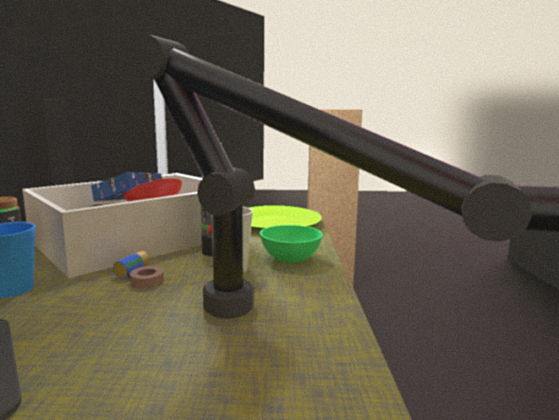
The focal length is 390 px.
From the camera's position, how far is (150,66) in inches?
20.34

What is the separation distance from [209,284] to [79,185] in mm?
552

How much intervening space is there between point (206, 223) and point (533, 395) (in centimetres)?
140.9

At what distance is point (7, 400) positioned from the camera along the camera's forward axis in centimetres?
36.9

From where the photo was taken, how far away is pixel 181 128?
530mm

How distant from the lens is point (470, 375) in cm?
155.6

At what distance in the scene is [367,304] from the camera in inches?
83.15

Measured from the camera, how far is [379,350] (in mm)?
489

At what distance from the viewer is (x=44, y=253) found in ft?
2.582

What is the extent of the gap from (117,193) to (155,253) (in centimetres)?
17.5

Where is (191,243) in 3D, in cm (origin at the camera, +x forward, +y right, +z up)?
(85.1, -19.6, -7.4)

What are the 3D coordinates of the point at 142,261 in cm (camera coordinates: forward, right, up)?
(70.6, -25.4, -9.5)

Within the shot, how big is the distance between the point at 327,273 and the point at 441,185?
13.99 inches

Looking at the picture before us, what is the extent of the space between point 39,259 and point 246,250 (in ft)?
1.404

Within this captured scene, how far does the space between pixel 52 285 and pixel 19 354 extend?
206mm

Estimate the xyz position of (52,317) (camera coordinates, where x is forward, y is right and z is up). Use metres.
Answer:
(0.542, -0.326, -0.154)

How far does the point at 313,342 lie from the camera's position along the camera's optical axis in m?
0.502

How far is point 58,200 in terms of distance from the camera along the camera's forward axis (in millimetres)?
904
